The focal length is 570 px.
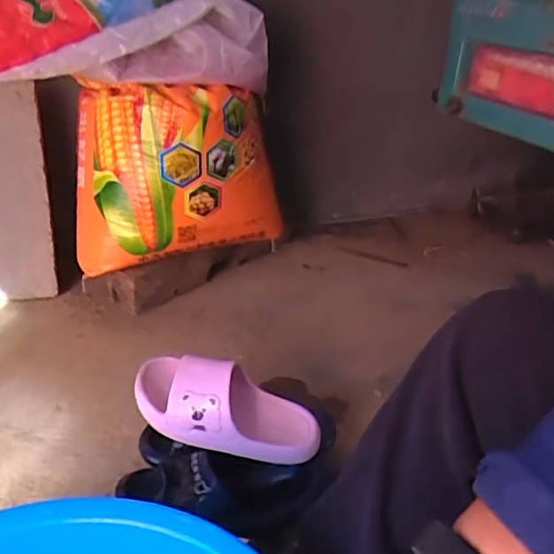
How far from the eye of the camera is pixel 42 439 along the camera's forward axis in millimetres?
841

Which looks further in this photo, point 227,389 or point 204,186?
point 204,186

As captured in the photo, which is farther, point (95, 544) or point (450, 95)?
point (450, 95)

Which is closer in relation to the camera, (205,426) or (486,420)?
(486,420)

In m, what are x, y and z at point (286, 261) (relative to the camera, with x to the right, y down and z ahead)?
(0.022, -0.036, 1.337)

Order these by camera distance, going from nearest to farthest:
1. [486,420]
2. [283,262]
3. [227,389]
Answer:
[486,420] < [227,389] < [283,262]

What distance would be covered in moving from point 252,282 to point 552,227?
0.854 m

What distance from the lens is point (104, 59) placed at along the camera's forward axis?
3.042 feet

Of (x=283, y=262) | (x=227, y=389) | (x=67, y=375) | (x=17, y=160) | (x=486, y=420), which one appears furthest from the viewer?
(x=283, y=262)

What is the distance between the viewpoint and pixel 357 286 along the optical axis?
4.051 feet

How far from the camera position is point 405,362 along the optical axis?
3.414 ft

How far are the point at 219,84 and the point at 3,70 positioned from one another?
33.5 centimetres

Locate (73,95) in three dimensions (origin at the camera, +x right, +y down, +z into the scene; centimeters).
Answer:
(-36.6, -32.8, 102.5)

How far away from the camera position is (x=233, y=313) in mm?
1146

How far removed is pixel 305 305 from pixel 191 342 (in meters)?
0.249

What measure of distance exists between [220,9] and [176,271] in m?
0.493

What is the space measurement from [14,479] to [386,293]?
2.542ft

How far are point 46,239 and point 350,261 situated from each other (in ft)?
2.197

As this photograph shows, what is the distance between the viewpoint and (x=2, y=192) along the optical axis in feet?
3.570

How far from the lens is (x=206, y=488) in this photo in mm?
692

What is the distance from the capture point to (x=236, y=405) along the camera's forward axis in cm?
72.5

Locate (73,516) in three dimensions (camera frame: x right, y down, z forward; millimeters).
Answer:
(-188, 220, 523)

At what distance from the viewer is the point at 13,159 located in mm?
1058
